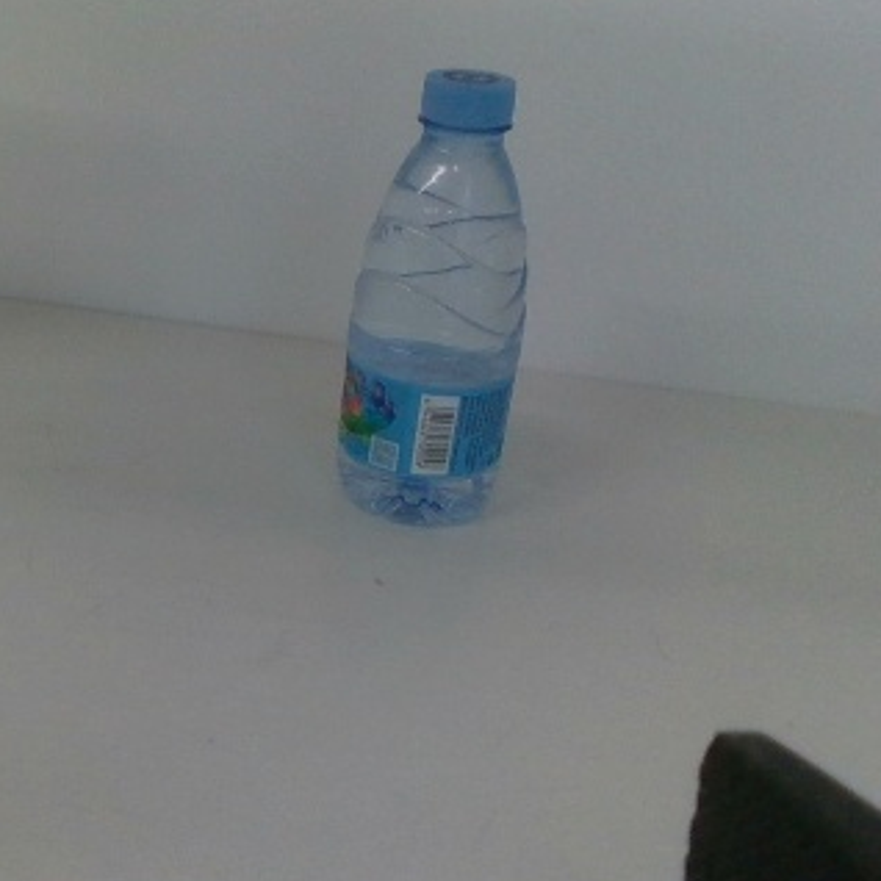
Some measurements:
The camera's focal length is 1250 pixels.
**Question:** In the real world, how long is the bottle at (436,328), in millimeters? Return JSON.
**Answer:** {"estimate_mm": 167}

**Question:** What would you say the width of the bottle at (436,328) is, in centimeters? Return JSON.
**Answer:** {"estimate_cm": 6.3}

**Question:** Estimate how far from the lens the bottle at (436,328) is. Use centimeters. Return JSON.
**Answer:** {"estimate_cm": 45.4}

